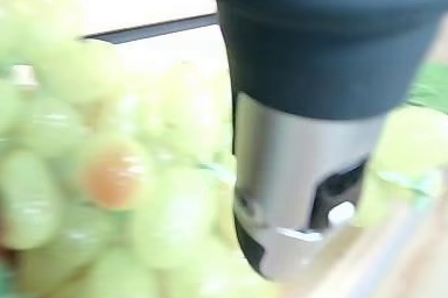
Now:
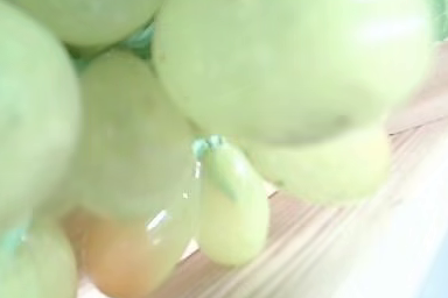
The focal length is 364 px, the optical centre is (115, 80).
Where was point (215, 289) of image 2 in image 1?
out of view
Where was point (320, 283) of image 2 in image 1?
out of view
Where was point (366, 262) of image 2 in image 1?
out of view
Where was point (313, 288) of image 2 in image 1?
out of view
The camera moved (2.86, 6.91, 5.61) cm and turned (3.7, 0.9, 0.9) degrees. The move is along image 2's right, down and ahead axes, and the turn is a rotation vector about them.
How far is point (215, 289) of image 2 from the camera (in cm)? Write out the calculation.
In image 1: out of view, so can't triangulate
Depth ≈ 7.7 cm
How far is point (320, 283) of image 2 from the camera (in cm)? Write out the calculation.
In image 1: out of view, so can't triangulate
Depth ≈ 7.1 cm
